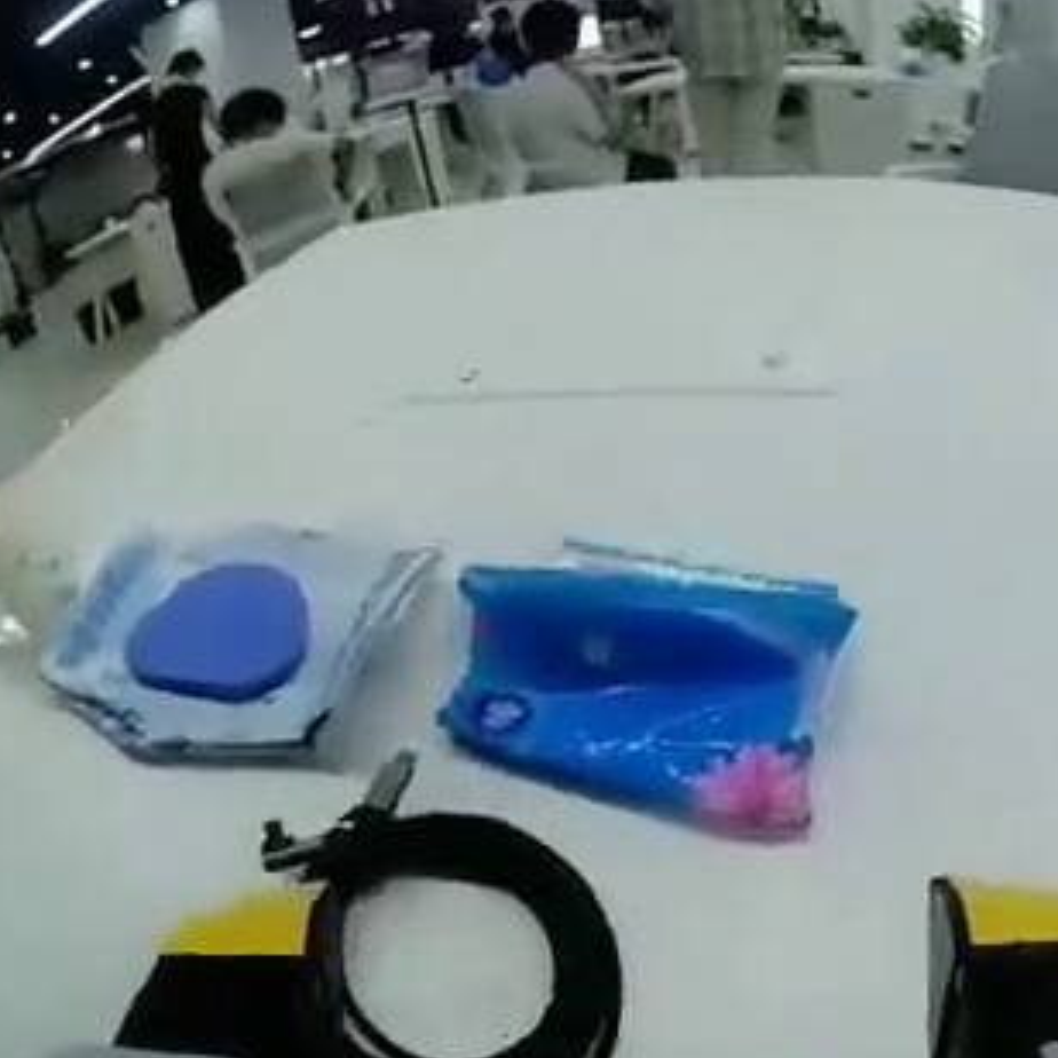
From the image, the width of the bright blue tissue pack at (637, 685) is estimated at 74 millimeters.
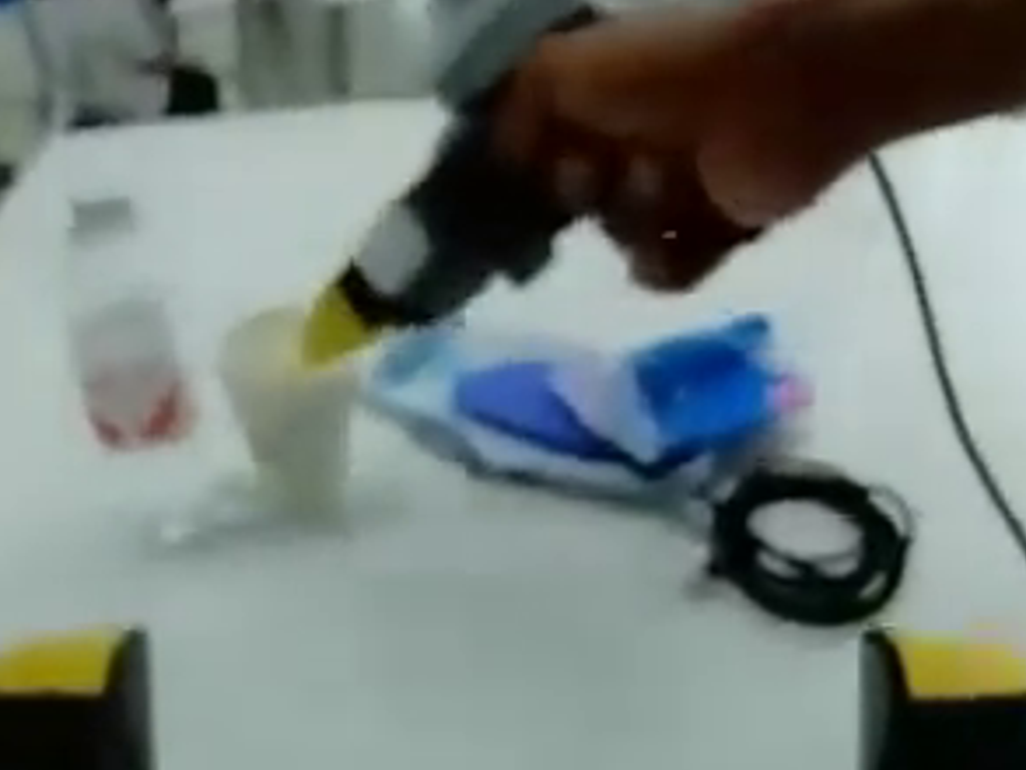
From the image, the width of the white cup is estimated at 57 millimeters.
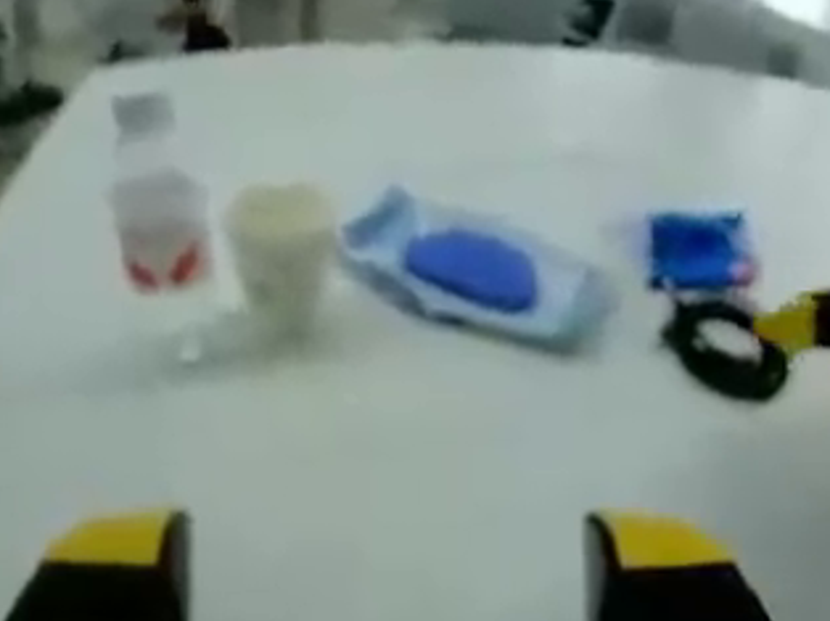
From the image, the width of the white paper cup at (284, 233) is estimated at 57 millimeters.
